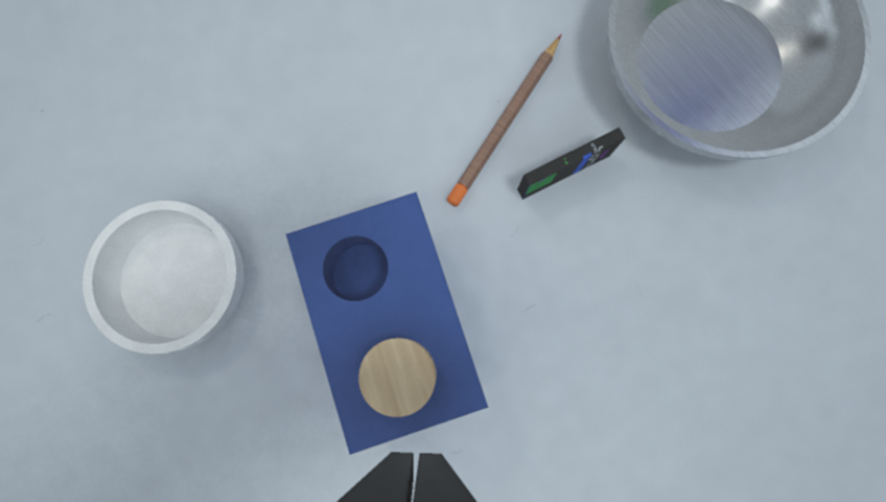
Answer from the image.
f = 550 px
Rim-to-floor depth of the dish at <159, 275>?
1.9 cm
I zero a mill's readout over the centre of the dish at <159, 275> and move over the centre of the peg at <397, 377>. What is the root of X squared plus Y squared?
13.7 cm
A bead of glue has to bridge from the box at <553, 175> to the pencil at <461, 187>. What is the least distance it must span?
2.3 cm
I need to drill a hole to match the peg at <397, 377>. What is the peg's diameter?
2.9 cm
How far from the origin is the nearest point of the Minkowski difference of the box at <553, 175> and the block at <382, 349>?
5.7 cm
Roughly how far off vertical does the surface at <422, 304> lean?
90 degrees
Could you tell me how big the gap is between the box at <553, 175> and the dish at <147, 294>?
15.5 cm
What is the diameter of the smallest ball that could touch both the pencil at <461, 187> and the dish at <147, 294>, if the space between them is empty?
11.6 cm
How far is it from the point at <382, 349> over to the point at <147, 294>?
16.5 cm
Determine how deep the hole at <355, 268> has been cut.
2.2 cm
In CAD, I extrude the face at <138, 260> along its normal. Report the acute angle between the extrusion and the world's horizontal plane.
90 degrees
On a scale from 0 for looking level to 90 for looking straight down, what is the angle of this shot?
81 degrees
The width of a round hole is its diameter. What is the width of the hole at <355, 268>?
2.7 cm
